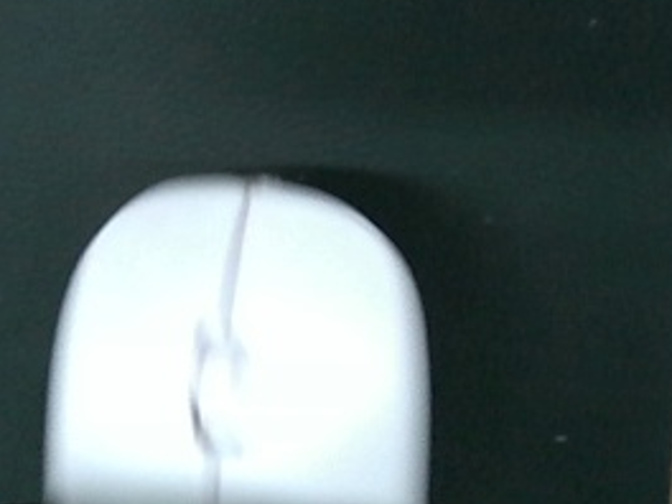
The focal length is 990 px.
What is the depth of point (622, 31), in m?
0.16
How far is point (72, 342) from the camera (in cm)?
14.5
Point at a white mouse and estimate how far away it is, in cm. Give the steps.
Position in the image: (240, 365)
Edge pixels: (47, 496), (426, 496)
Size in pixels = 426 − 47 = 379 px
Real size ≈ 5.5 cm
Distance = focal length × real size ÷ size in pixels = 990 × 5.5 ÷ 379 = 14.4 cm
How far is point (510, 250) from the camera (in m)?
0.17
